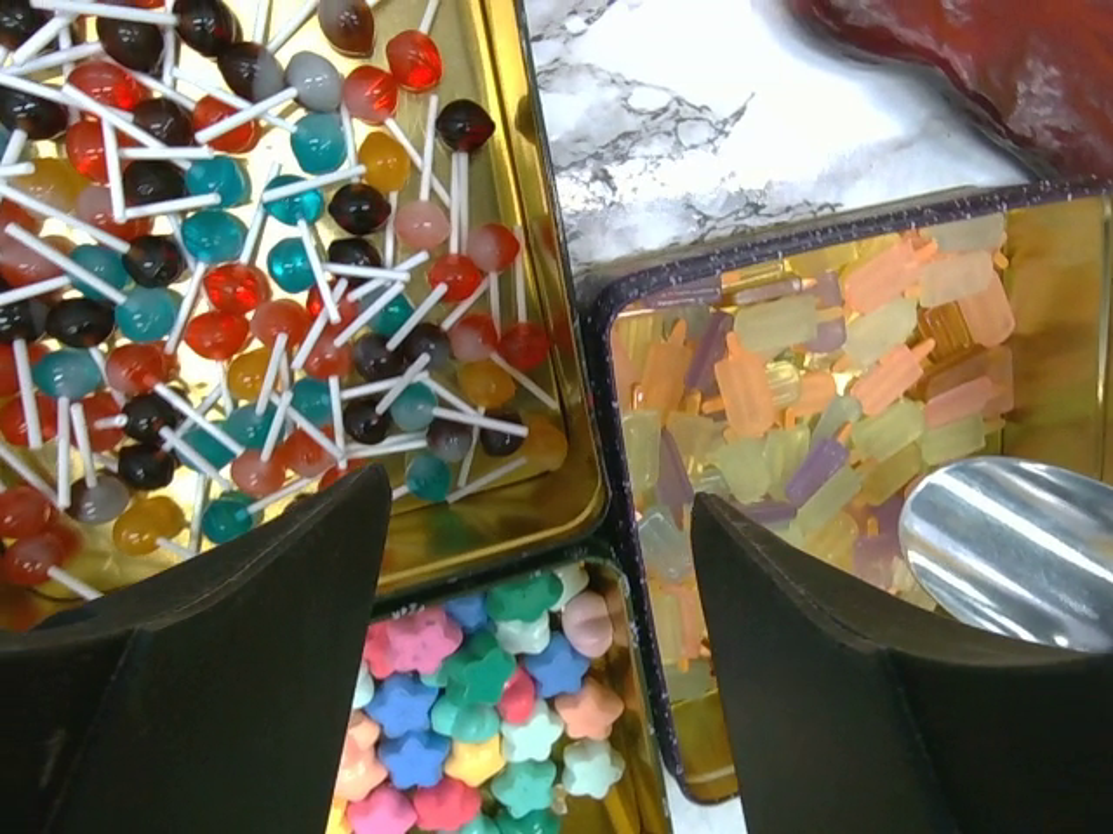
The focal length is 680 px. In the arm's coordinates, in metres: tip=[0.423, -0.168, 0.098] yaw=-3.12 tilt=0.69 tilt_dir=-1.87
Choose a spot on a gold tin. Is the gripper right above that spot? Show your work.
Gold tin: pixel (1056, 221)
Where the gripper would land: (489, 444)
Error right in the image: about 0.179 m
Error up in the image: about 0.066 m
Image right, in the arm's axes = (cos(yaw), sin(yaw)) = (cos(-3.12), sin(-3.12)) = (-1.000, -0.022)
Image up, in the arm's axes = (-sin(yaw), cos(yaw)) = (0.022, -1.000)
Move = error right * image right + error up * image up = 0.179 * (-1.000, -0.022) + 0.066 * (0.022, -1.000) = (-0.178, -0.070) m
Goal = tip + move = (0.423, -0.168) + (-0.178, -0.070) = (0.245, -0.238) m
Length of the move = sqrt((-0.178)^2 + (-0.070)^2) = 0.191 m
Lined up (within 0.02 m)? 0.191 >= 0.02, so no
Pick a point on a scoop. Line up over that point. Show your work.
Scoop: pixel (1006, 537)
Where the gripper would land: (489, 444)
Error right in the image: about 0.152 m
Error up in the image: about -0.029 m
Image right, in the arm's axes = (cos(yaw), sin(yaw)) = (cos(-3.12), sin(-3.12)) = (-1.000, -0.022)
Image up, in the arm's axes = (-sin(yaw), cos(yaw)) = (0.022, -1.000)
Move = error right * image right + error up * image up = 0.152 * (-1.000, -0.022) + (-0.029) * (0.022, -1.000) = (-0.153, 0.026) m
Goal = tip + move = (0.423, -0.168) + (-0.153, 0.026) = (0.270, -0.142) m
Length of the move = sqrt((-0.153)^2 + 0.026^2) = 0.155 m
Lined up before the move (within 0.02 m)? 0.155 >= 0.02, so no
